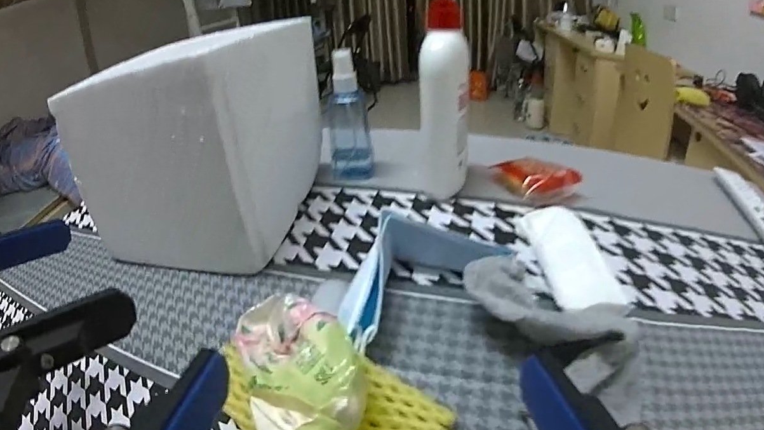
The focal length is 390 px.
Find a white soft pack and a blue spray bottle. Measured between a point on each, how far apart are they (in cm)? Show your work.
White soft pack: pixel (571, 258), depth ≈ 24.0 cm
Blue spray bottle: pixel (348, 125), depth ≈ 35.5 cm
Offset in the image plane ≈ 19.9 cm
Depth offset = 35.5 - 24.0 = 11.5 cm
Distance = √(offset in the image plane² + depth offset²) = √(19.9² + 11.5²) = 23.0 cm
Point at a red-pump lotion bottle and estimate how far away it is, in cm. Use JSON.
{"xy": [444, 106], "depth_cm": 28.8}
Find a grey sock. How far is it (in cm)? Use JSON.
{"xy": [558, 315], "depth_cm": 16.5}
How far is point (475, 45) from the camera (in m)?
3.212
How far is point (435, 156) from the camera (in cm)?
31.5
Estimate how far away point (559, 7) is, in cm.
265.4
